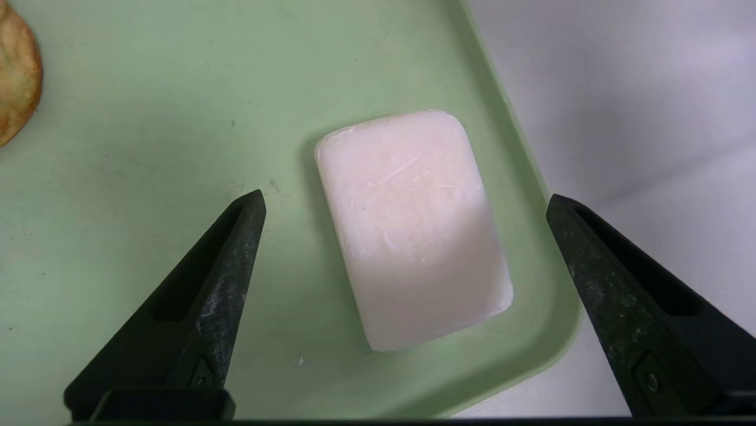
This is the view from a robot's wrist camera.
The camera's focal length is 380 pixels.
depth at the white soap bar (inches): 5.6
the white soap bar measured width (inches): 2.4
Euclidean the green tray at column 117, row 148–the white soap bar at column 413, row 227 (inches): 5.1
